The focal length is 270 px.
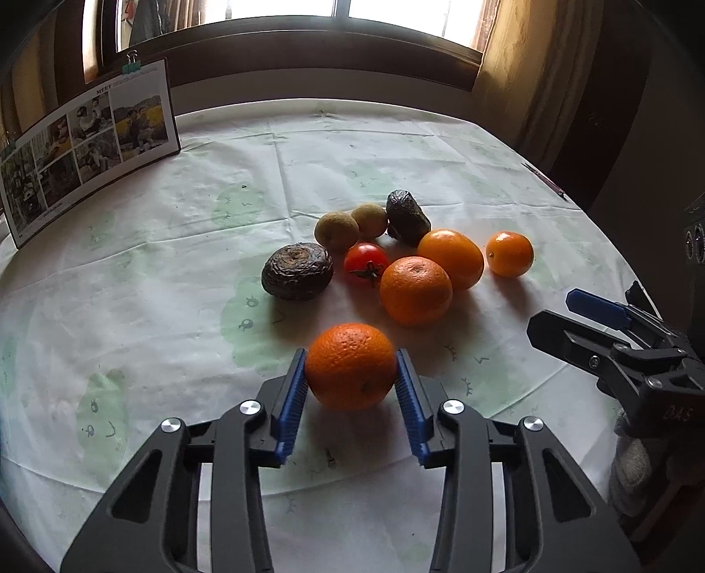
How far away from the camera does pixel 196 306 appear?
0.143 metres

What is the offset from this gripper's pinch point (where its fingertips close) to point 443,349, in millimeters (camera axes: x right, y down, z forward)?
(53, 0, 14)

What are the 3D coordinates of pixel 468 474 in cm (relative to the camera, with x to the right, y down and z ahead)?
(2.8, 4.5, 4.9)

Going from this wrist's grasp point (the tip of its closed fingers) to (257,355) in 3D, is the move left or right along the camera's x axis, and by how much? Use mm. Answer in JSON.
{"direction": "left", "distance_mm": 47}

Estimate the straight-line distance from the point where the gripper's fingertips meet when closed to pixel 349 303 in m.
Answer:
0.038

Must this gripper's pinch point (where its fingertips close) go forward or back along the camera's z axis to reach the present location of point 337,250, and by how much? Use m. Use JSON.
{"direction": "forward", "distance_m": 0.047}

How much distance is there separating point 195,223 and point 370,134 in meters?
0.267

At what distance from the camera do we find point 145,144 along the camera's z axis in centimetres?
23.3

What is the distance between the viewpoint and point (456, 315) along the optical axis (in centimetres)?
16.0

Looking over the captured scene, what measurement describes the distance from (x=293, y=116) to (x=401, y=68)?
48.6 centimetres

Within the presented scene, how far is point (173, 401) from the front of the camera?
106 mm

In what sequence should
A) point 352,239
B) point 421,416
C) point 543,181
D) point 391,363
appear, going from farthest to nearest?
point 543,181 → point 352,239 → point 391,363 → point 421,416

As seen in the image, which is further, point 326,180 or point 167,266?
point 326,180

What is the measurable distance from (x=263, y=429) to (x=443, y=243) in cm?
13.6

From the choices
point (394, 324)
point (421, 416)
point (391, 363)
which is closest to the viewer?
point (421, 416)

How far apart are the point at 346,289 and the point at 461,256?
7.2 centimetres

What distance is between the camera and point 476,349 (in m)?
0.147

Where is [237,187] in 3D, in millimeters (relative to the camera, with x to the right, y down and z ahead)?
(-103, -92, 221)

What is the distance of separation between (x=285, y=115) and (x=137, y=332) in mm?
375

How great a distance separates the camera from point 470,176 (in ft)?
0.962

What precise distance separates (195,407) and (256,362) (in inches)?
1.59

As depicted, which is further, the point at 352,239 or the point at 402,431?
the point at 352,239

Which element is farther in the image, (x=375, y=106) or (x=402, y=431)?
(x=375, y=106)

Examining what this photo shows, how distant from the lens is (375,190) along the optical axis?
0.238 meters

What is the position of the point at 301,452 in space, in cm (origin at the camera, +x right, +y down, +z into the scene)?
(-2.2, 7.3, 10.5)

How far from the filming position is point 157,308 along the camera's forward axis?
136 mm

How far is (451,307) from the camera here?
0.537 ft
